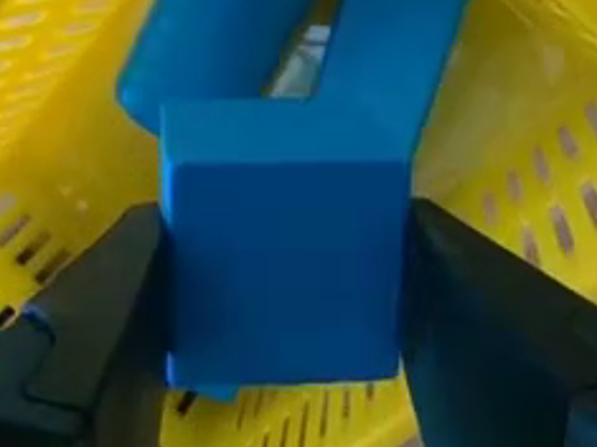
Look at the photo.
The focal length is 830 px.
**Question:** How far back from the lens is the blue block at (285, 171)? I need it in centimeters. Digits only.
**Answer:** 9.3

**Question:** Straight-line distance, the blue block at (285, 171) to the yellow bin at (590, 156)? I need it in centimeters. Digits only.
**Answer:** 8.8

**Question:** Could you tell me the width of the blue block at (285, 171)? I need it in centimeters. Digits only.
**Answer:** 2.6

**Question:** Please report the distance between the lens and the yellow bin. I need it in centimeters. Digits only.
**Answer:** 15.4

